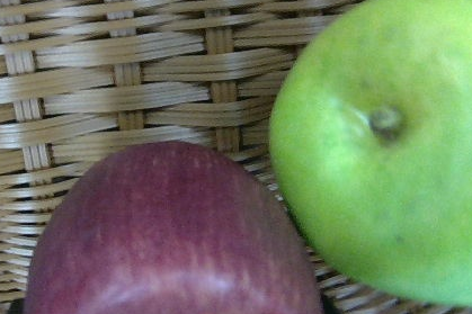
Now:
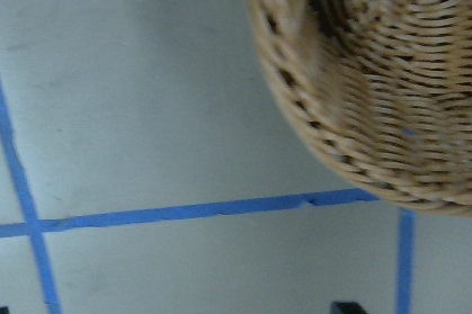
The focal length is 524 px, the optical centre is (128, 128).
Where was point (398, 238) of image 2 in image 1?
out of view
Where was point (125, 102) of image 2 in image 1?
out of view
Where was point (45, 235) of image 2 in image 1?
out of view
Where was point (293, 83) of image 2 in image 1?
out of view
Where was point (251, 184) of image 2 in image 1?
out of view
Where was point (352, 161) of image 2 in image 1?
out of view
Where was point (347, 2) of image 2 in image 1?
out of view
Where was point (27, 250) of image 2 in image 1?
out of view
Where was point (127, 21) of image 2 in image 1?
out of view
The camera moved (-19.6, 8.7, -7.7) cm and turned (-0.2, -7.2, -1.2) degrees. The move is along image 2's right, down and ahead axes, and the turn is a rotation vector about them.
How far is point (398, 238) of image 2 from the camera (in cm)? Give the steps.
Same point in image 1: out of view, so can't triangulate
Estimated depth: about 33.1 cm
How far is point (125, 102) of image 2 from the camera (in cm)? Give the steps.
Same point in image 1: out of view, so can't triangulate
Estimated depth: about 30.7 cm
